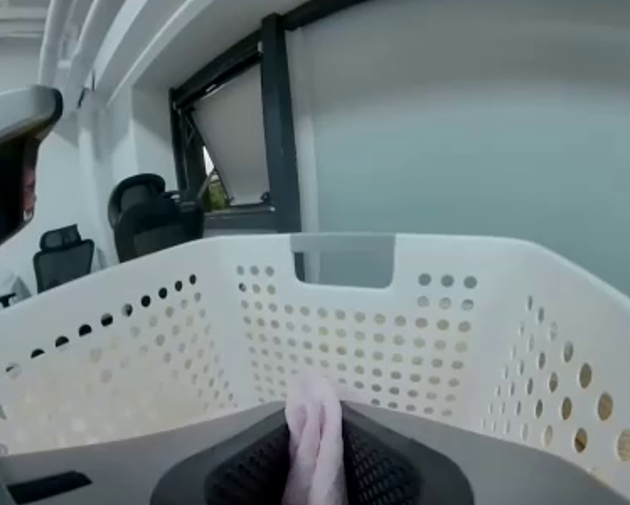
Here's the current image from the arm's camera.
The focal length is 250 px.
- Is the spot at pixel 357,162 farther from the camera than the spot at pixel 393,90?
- Yes.
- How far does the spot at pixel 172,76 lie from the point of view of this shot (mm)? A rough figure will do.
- 1261 millimeters.
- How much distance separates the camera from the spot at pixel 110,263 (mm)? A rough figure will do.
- 1712 millimeters.
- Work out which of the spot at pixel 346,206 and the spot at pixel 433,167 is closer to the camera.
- The spot at pixel 433,167.
